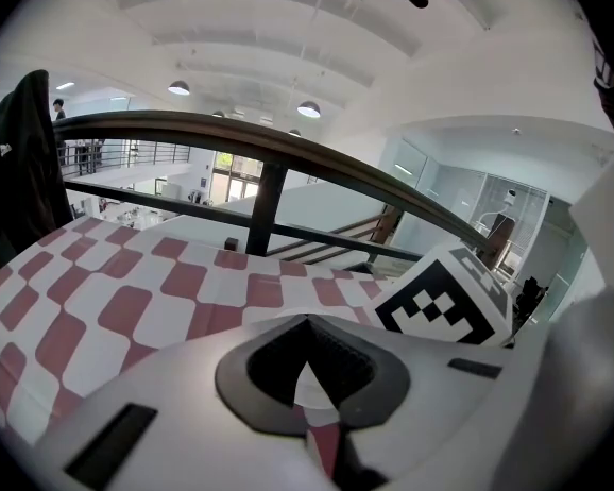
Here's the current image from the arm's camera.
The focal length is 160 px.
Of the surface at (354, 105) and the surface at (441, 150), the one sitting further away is the surface at (354, 105).
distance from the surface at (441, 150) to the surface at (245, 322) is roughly 405 cm
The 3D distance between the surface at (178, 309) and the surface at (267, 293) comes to 14 cm.
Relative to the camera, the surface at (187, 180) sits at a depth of 613 cm.
